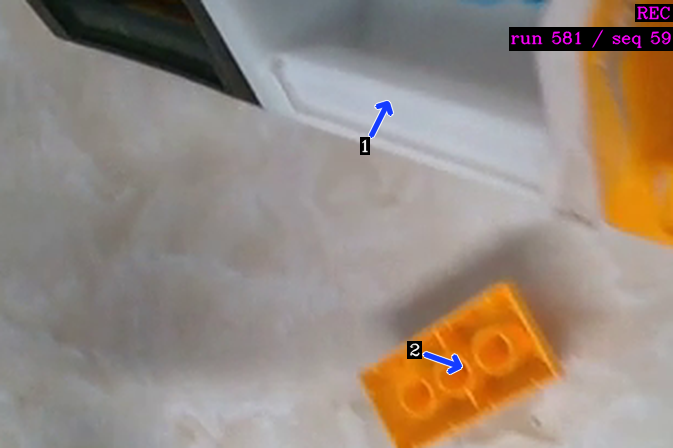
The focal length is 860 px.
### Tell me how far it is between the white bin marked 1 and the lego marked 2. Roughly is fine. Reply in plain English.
Just about 8 centimeters.

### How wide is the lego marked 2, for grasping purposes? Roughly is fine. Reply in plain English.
Something like 3 centimeters.

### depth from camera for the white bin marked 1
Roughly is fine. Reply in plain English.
The camera is 25 centimeters from the white bin marked 1.

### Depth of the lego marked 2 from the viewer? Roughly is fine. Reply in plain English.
I'd say 26 centimeters.

